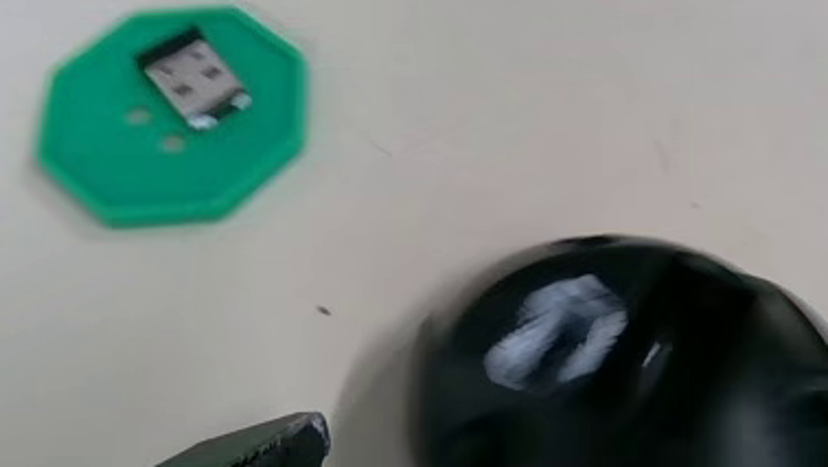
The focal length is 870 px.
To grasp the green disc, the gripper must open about 5.0 cm.
